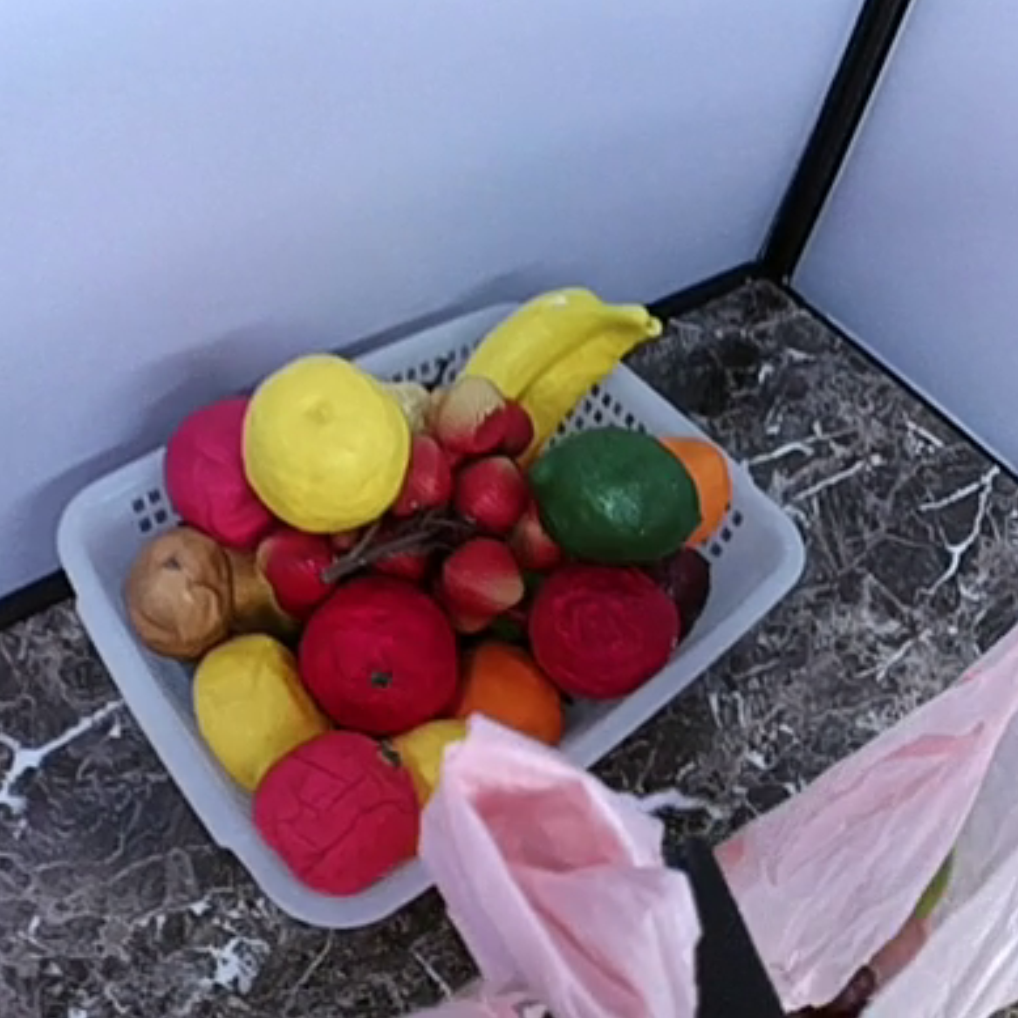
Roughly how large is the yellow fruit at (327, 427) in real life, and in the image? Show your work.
Physical size ≈ 7.5 cm
Edge pixels: (327, 357), (327, 532)
Size in pixels = 532 - 357 = 175 px
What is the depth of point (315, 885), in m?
0.302
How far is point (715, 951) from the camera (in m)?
0.068
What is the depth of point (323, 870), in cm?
30.0
